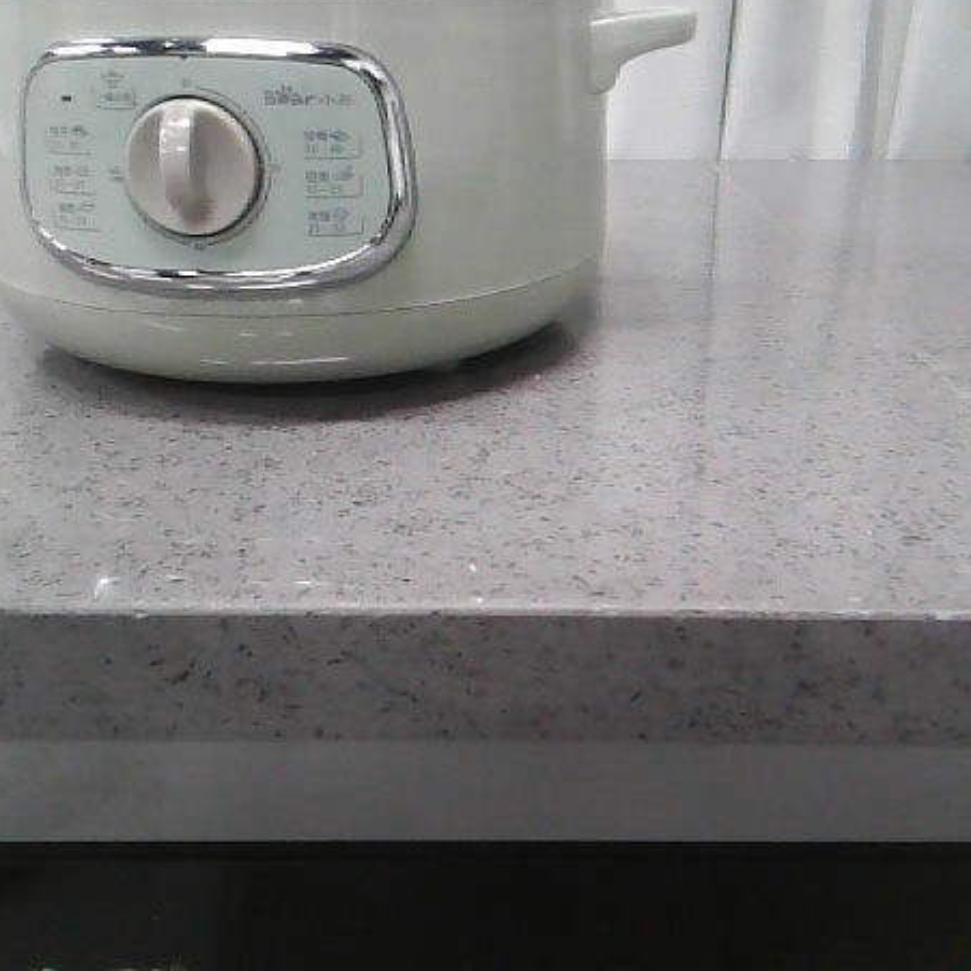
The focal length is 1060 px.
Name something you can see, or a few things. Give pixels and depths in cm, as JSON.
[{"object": "pale green electric cooking pot", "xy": [181, 184], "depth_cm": 29.6}, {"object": "white pleated curtain", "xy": [799, 48], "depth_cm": 81.1}]
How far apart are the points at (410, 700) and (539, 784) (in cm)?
5.7
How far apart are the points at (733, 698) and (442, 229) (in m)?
0.17
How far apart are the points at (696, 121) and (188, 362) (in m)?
0.59
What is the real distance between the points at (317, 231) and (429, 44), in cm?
6.5
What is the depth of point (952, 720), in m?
0.26
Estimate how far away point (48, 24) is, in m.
0.32
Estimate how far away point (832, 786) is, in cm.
29.6
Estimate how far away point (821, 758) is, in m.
0.29
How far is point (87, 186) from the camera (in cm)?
31.8
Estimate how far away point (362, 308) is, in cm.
33.5
